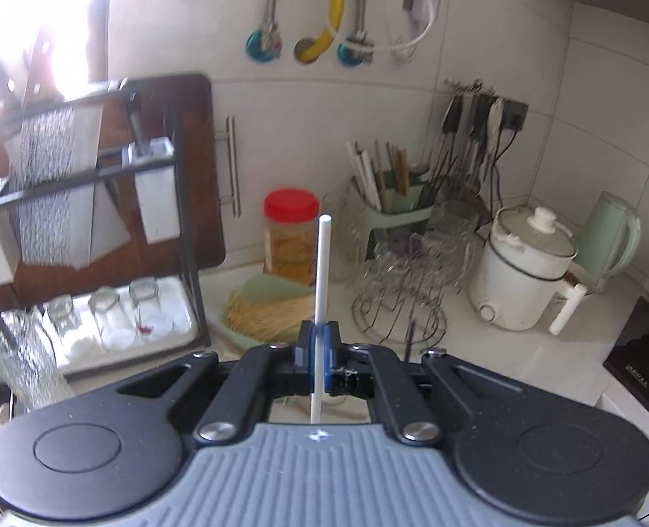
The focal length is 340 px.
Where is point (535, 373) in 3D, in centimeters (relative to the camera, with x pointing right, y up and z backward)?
(37.6, -20.0, -51.0)

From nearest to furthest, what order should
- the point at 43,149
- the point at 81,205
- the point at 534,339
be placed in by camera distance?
the point at 43,149, the point at 81,205, the point at 534,339

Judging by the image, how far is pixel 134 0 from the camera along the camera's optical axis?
314 mm

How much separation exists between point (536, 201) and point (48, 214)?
1378 millimetres

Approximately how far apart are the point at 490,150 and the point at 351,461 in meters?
0.753

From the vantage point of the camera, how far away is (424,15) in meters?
0.498

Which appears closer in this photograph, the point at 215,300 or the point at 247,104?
the point at 247,104

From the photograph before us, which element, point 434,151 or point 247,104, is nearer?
point 247,104

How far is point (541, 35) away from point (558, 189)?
0.544m

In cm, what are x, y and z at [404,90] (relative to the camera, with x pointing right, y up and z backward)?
(16.1, 34.6, -61.7)

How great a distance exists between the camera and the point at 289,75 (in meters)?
0.498

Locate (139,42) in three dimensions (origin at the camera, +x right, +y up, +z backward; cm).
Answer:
(-25.9, 30.7, -35.7)

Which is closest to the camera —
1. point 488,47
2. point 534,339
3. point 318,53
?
point 318,53

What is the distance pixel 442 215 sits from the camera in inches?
25.50

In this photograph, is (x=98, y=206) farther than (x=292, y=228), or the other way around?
(x=292, y=228)

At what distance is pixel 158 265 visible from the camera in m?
0.487

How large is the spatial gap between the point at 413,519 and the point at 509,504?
0.017 m

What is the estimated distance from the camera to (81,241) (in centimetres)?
33.1

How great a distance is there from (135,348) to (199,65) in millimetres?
434

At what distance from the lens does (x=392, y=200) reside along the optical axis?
65.8 centimetres

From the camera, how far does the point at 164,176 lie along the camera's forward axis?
0.343 metres

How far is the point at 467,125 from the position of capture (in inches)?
25.70

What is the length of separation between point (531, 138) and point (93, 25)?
3.881 ft
